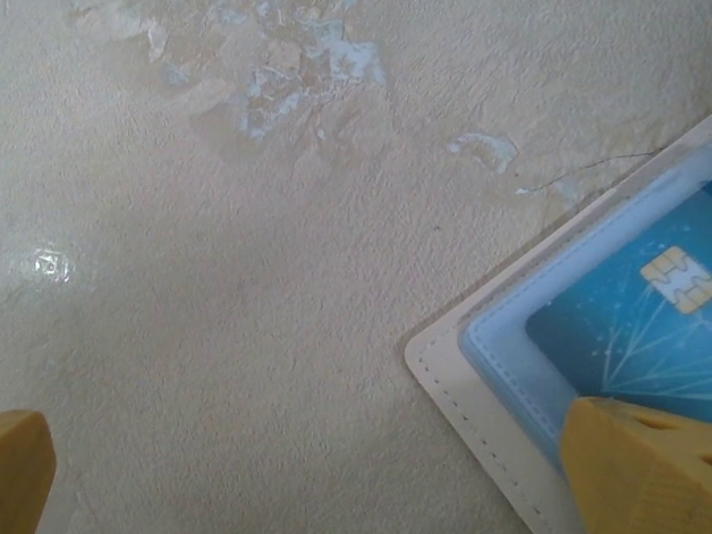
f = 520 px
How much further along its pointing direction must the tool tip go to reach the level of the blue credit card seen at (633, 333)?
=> 0.4 in
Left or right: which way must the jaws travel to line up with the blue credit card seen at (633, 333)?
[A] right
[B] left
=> A
